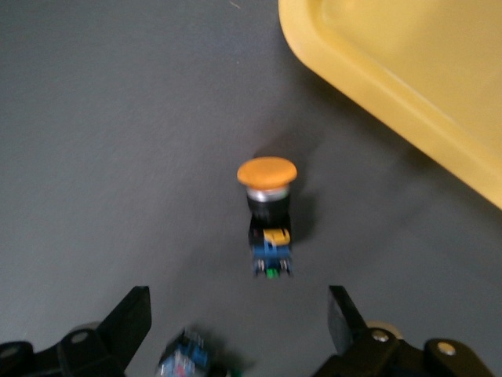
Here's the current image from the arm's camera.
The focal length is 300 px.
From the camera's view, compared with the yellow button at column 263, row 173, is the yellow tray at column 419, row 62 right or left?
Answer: right
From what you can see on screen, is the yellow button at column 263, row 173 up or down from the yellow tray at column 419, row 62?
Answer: down
